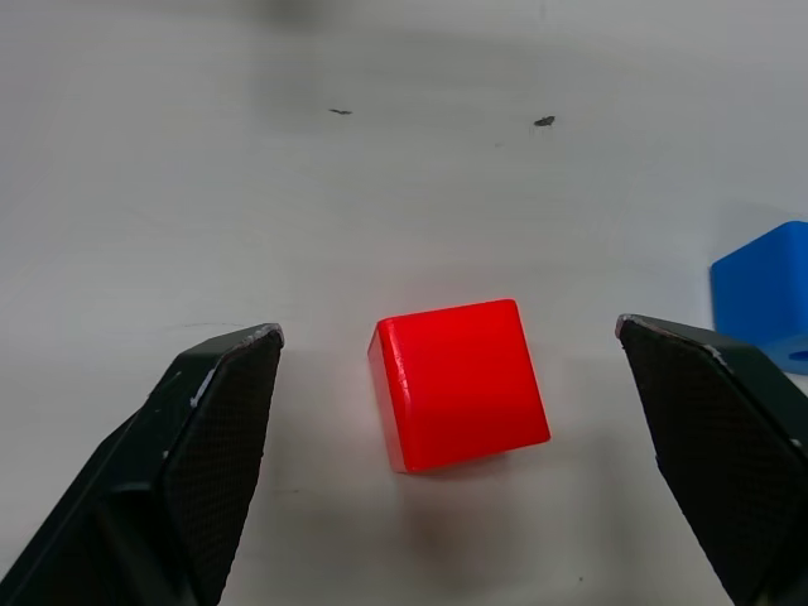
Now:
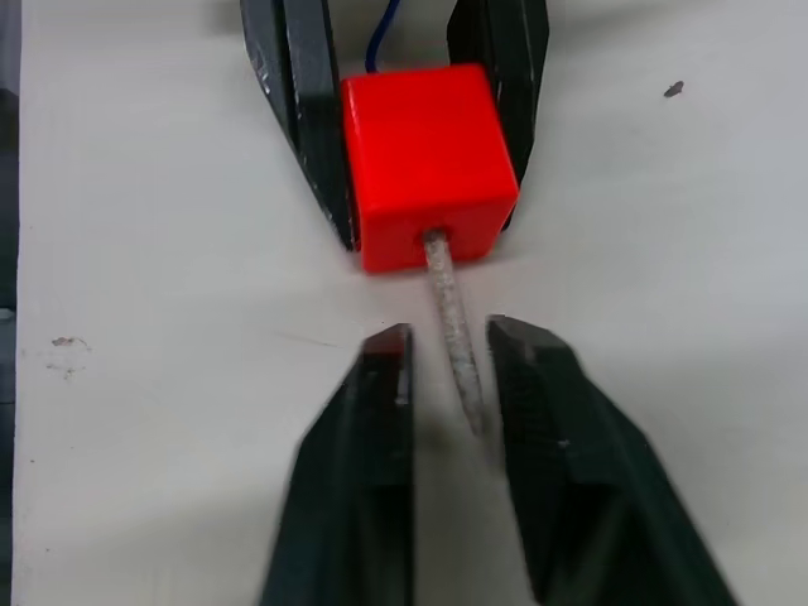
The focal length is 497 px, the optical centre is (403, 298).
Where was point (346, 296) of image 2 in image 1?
[205, 185]
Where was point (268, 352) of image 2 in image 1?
[124, 209]
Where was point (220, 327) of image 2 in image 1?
[94, 179]
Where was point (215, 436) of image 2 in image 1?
[56, 257]
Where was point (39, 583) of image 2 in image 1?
out of view
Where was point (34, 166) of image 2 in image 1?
out of view
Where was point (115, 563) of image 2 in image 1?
out of view
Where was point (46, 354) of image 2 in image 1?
out of view
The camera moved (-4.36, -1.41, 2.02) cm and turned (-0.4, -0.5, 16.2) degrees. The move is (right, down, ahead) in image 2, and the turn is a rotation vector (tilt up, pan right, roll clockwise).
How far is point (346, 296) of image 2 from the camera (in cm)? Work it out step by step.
Match in image 1: (205, 185)
Lens distortion: small
With the camera's turn undone = (205, 185) rotated by (0.4, 0.5, -16.2) degrees = (186, 241)
Parallax in x = 186 − 346 = -160 px
Pixels from centre = 186 − 403 = -217 px
Depth = (focal length × move right − pixels from centre × move ahead) / parallax = (497 × (-4.36) − (-217) × 2.02) / (-160) = (-2166.92 − (-438.34)) / (-160) = -1728.58 / (-160) = 10.8 cm
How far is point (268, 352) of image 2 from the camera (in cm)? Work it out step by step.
Match in image 1: (124, 209)
Lens distortion: small
With the camera's turn undone = (124, 209) rotated by (0.4, 0.5, -16.2) degrees = (115, 286)
Parallax in x = 115 − 268 = -153 px
Pixels from centre = 115 − 403 = -288 px
Depth = (focal length × move right − pixels from centre × move ahead) / parallax = (497 × (-4.36) − (-288) × 2.02) / (-153) = (-2166.92 − (-581.76)) / (-153) = -1585.16 / (-153) = 10.4 cm
